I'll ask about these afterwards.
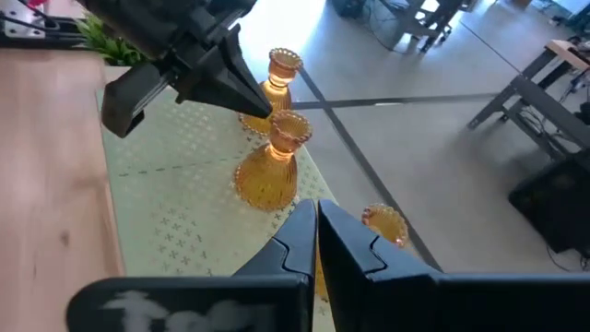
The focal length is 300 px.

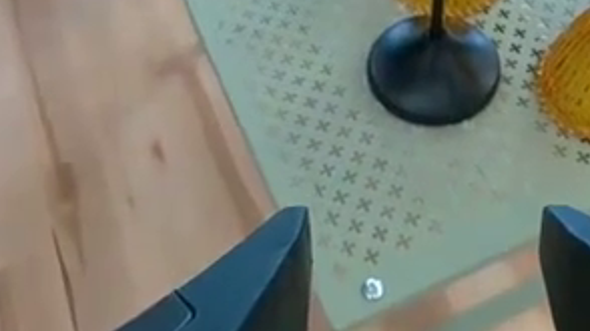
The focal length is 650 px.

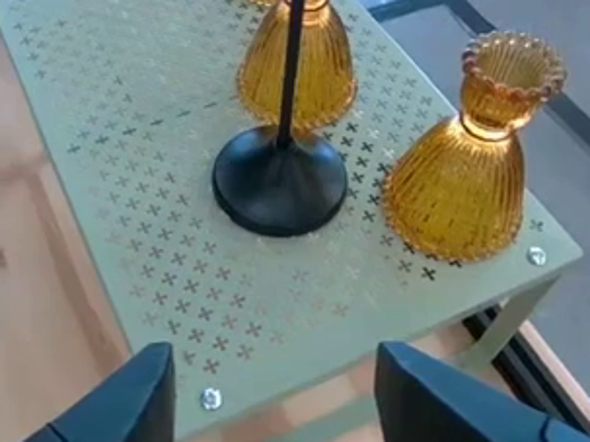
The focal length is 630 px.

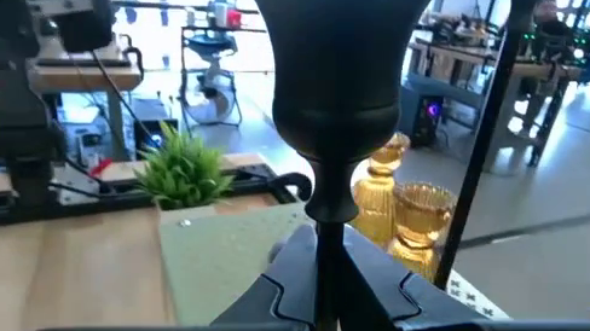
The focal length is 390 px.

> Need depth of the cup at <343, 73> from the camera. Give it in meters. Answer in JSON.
{"answer_m": 0.07}
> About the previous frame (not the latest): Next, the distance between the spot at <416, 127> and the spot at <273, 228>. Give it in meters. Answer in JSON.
{"answer_m": 0.11}
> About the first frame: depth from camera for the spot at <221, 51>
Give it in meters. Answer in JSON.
{"answer_m": 0.25}
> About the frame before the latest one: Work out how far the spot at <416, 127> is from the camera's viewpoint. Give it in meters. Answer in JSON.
{"answer_m": 0.37}
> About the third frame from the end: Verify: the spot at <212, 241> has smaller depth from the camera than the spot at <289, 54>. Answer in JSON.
{"answer": false}
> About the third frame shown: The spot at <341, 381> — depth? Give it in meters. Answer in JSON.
{"answer_m": 0.42}
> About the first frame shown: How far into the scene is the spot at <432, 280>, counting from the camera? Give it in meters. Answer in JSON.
{"answer_m": 0.04}
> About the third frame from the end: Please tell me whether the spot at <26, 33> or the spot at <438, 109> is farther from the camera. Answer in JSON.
{"answer": "spot at <26, 33>"}
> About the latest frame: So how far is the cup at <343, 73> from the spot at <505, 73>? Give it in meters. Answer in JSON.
{"answer_m": 0.09}
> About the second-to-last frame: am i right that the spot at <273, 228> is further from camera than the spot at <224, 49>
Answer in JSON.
{"answer": false}
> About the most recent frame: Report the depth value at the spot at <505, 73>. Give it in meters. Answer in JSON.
{"answer_m": 0.14}
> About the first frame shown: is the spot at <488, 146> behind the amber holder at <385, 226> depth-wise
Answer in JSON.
{"answer": true}
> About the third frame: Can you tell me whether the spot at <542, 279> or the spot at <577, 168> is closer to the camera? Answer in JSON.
{"answer": "spot at <542, 279>"}
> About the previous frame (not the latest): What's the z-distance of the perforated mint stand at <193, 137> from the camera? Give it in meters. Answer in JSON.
{"answer_m": 0.35}
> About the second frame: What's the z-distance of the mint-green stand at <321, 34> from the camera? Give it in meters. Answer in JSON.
{"answer_m": 0.36}
